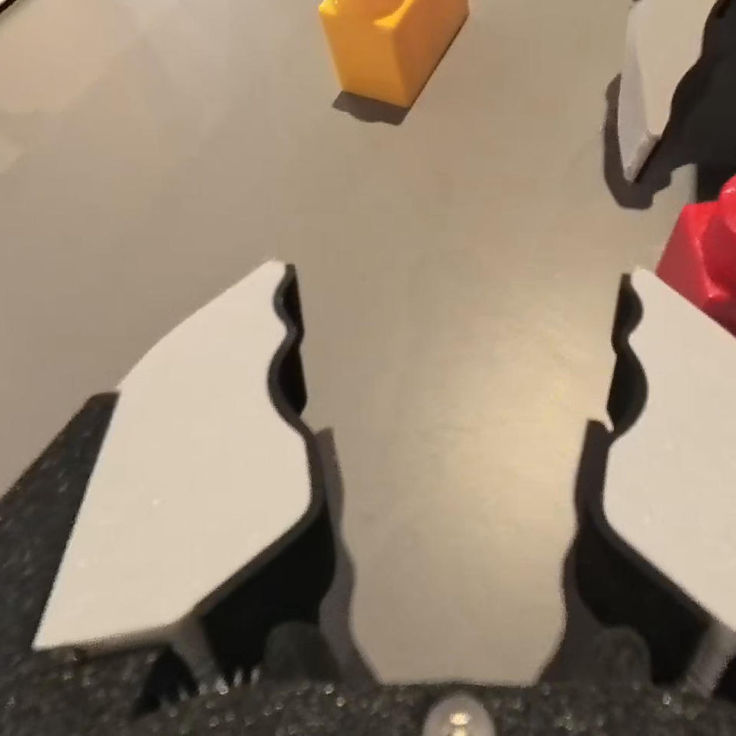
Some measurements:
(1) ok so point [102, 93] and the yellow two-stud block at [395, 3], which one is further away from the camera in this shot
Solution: point [102, 93]
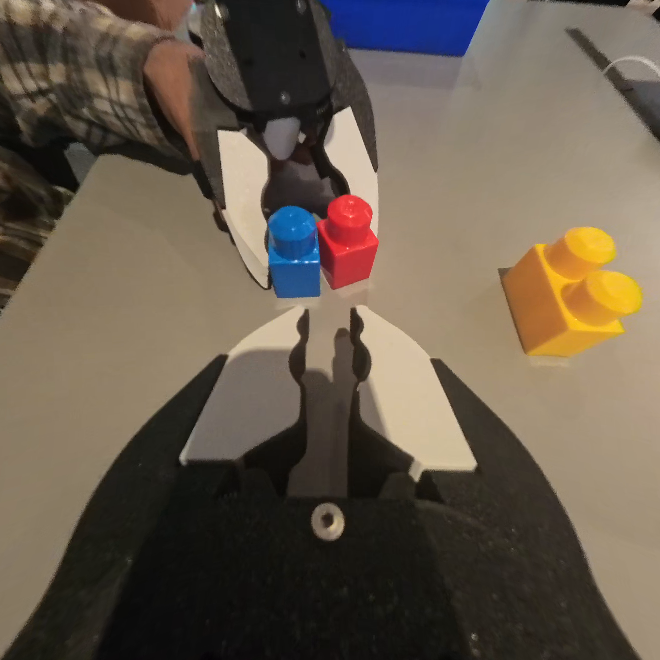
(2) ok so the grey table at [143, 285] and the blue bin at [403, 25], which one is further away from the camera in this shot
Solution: blue bin
